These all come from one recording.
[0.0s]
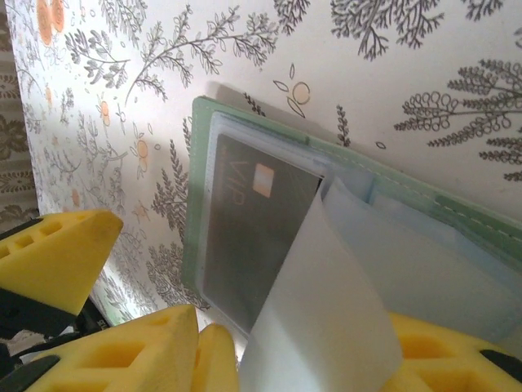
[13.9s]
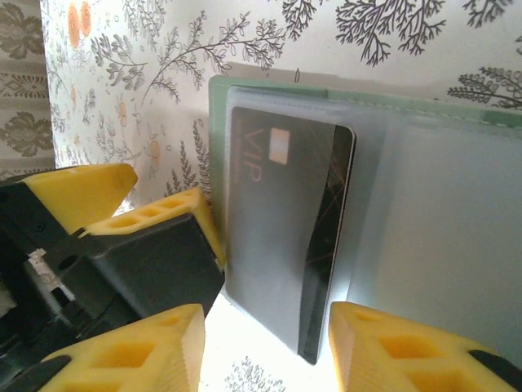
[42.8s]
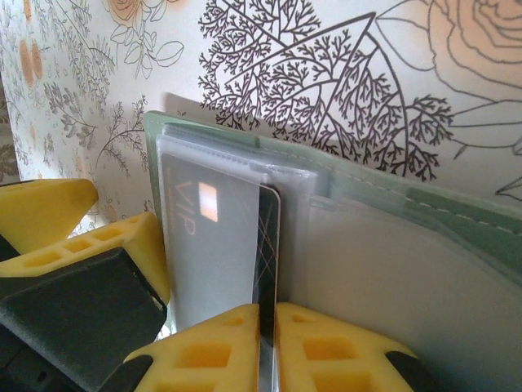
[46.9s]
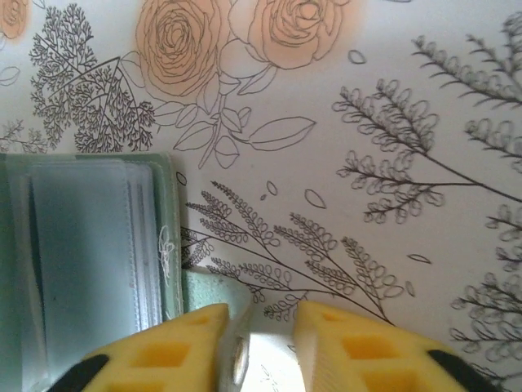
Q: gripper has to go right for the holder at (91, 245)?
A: no
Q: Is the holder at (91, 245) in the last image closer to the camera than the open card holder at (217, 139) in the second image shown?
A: yes
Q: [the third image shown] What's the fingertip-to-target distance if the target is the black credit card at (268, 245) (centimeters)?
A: about 2.1 cm
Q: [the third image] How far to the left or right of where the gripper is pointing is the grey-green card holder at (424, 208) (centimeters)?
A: right: 3.1 cm
